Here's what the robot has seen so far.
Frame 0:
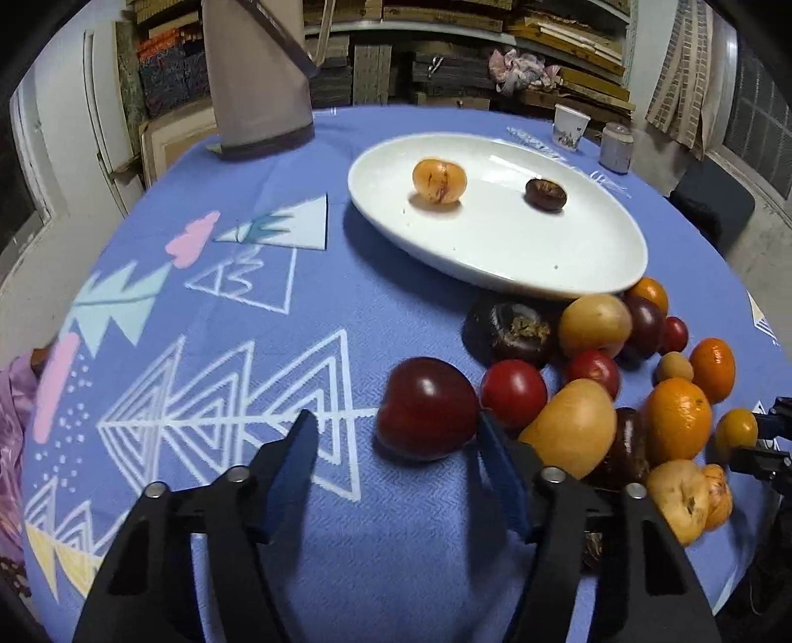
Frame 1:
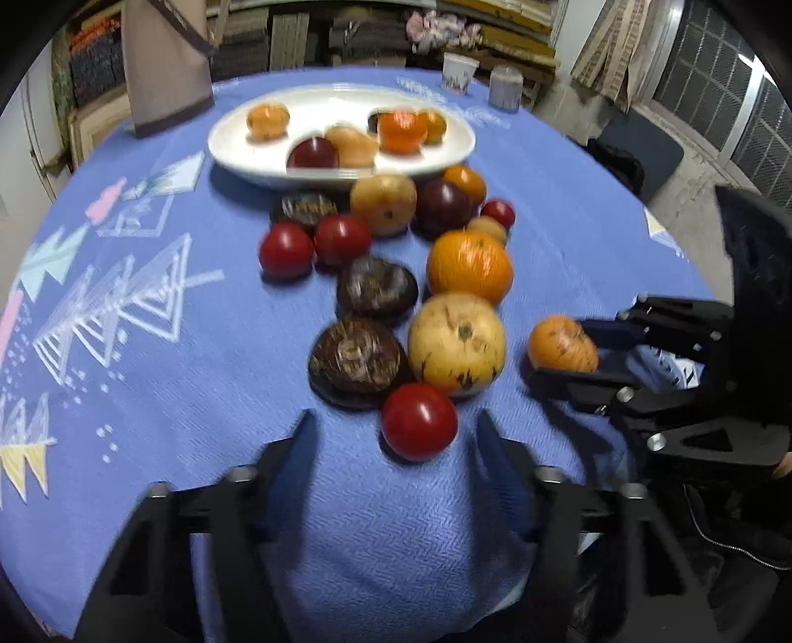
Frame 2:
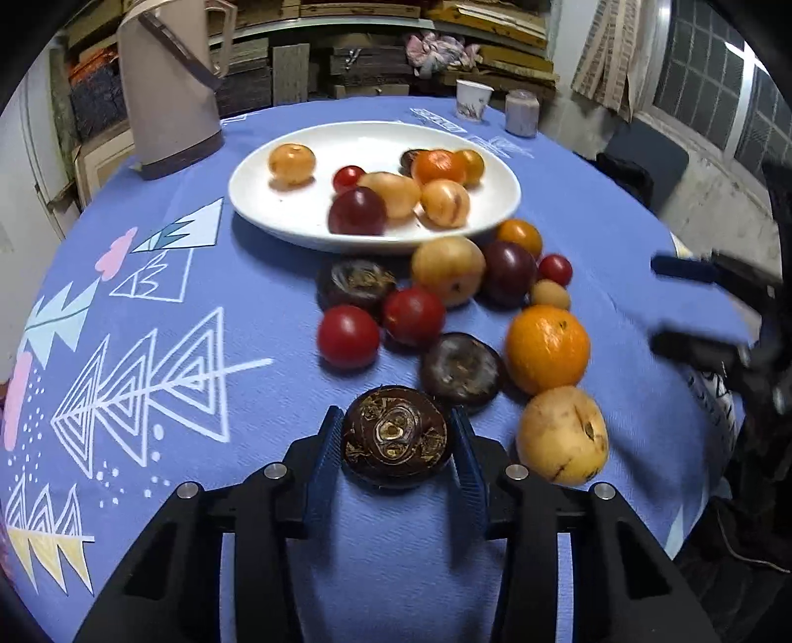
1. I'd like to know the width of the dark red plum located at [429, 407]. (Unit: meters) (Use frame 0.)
0.037 m.
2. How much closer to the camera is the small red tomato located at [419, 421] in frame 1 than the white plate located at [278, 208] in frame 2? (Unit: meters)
0.116 m.
